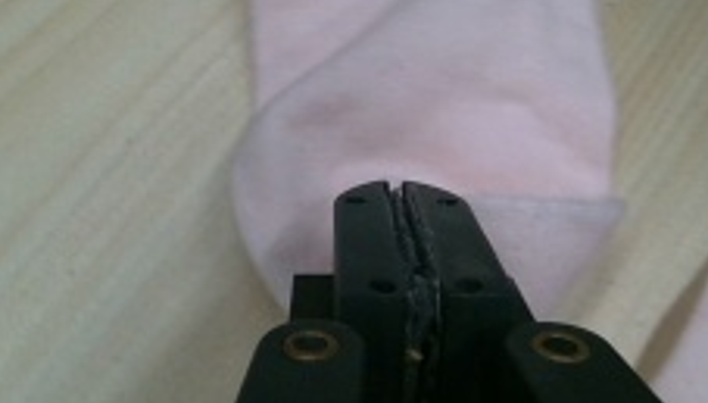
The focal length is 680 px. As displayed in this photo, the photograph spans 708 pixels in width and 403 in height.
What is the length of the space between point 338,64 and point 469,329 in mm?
67

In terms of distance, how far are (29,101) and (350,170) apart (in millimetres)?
70

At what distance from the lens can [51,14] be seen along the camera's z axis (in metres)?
0.146

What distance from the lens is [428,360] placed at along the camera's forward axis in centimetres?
7.9

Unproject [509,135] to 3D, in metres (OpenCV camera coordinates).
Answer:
(0.030, -0.012, 0.130)

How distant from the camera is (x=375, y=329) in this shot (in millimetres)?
79

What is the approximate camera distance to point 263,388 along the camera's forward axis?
6.5cm

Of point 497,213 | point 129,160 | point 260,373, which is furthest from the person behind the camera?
point 129,160

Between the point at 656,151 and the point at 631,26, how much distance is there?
3.2 centimetres

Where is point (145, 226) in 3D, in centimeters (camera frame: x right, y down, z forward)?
(-4.1, 0.5, 13.0)

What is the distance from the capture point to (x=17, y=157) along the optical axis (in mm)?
133

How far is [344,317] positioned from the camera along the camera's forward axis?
79 mm

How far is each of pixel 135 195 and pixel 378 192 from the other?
5.5 centimetres

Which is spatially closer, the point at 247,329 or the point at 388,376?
the point at 388,376

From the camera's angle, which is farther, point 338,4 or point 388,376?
point 338,4

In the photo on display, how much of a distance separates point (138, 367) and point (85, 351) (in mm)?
10

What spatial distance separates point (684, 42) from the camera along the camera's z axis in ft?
0.519

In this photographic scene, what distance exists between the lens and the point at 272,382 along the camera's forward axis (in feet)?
0.217

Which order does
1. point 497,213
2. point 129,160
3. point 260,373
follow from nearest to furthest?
point 260,373
point 497,213
point 129,160

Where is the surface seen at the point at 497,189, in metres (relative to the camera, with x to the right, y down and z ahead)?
(0.027, -0.002, 0.126)

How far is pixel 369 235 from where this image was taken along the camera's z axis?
0.091 meters

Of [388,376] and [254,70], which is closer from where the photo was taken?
[388,376]

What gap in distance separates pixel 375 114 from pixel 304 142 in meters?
0.015
